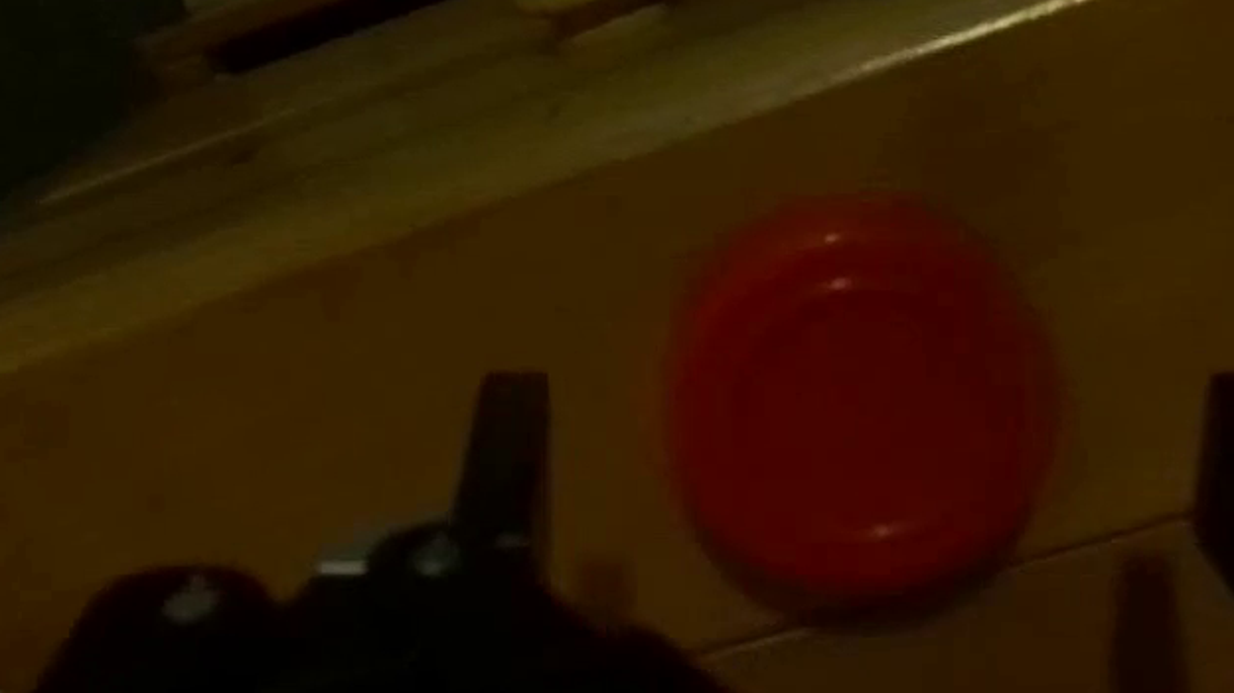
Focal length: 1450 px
From this photo, how wide is the red lid? In centimeters, please.
Answer:
about 5.7 cm
